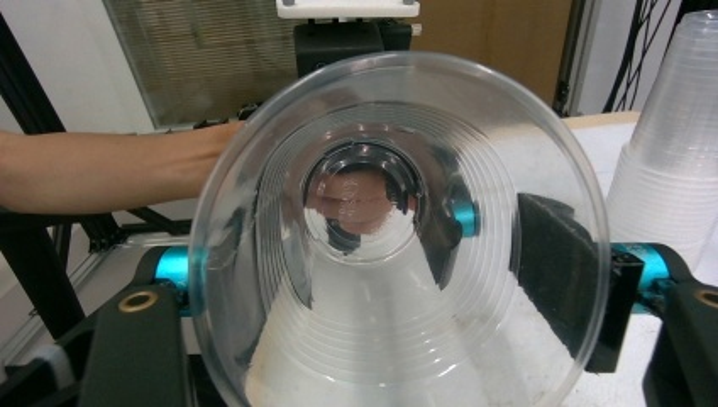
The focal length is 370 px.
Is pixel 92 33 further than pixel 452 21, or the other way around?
pixel 92 33

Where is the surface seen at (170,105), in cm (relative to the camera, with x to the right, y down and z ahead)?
(-121.5, -62.5, 236.4)

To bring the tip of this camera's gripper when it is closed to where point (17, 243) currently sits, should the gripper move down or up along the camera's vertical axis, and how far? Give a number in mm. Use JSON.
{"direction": "down", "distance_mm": 40}

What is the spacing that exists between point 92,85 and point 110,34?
0.330m

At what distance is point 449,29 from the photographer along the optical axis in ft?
6.395

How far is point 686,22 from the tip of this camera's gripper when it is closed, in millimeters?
252

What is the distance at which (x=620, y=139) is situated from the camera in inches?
19.26

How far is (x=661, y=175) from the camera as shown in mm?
252

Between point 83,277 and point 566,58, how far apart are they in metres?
2.460

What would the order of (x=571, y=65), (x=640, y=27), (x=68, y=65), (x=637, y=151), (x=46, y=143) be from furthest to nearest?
(x=68, y=65)
(x=571, y=65)
(x=640, y=27)
(x=46, y=143)
(x=637, y=151)

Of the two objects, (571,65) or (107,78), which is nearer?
(571,65)

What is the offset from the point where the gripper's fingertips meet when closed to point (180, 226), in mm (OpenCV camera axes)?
(-737, 89, 1388)

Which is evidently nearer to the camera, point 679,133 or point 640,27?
point 679,133

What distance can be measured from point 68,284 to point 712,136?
0.701 metres

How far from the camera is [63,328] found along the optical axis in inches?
20.39

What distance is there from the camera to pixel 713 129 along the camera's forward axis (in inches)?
9.07

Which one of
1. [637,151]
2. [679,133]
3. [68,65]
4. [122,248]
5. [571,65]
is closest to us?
[679,133]

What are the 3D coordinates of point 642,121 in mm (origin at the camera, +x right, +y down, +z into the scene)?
(202, -58, 260)

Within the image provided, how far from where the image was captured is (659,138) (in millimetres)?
248

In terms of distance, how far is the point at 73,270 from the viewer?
1.386m

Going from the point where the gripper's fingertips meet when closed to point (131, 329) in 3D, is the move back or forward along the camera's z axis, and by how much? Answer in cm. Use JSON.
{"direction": "back", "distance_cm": 6.0}

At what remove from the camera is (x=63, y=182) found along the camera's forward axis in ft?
1.062

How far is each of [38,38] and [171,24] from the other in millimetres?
705

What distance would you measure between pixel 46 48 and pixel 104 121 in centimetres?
45.7

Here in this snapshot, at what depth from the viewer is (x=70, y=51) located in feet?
6.854

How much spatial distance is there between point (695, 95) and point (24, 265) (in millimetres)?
666

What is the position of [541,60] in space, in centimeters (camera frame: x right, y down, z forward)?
(99.1, -77.4, 198.7)
